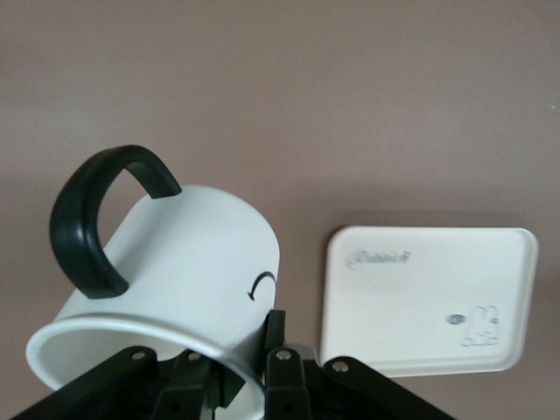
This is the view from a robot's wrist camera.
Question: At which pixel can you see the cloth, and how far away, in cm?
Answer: no cloth visible

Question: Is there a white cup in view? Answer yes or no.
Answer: yes

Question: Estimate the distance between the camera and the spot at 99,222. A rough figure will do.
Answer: 41 centimetres

